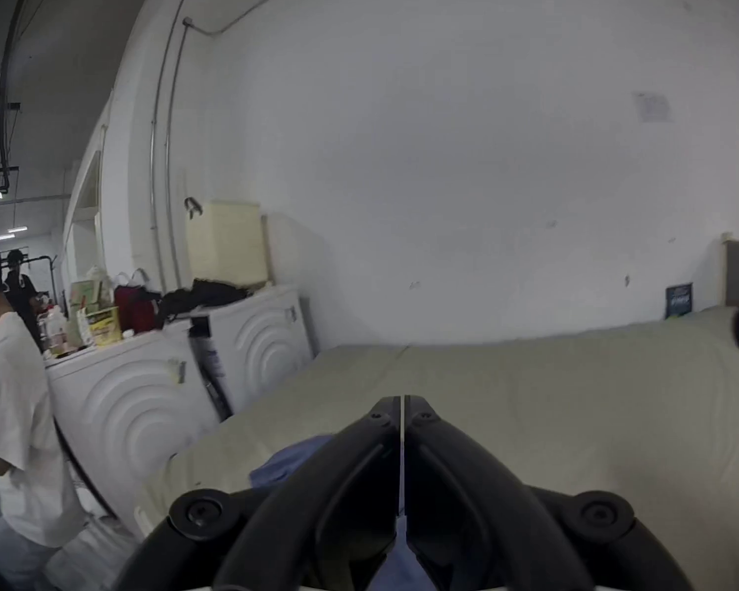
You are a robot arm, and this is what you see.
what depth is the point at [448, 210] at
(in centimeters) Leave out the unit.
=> 114.1
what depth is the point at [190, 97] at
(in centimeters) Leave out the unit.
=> 155.3
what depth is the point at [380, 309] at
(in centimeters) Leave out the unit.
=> 137.6
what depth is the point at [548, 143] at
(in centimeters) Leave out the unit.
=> 89.0
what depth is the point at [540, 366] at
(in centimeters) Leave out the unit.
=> 78.4
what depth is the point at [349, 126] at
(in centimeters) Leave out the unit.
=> 124.8
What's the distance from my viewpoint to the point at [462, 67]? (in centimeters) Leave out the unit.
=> 95.2
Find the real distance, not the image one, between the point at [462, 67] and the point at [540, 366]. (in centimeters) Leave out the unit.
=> 131.2
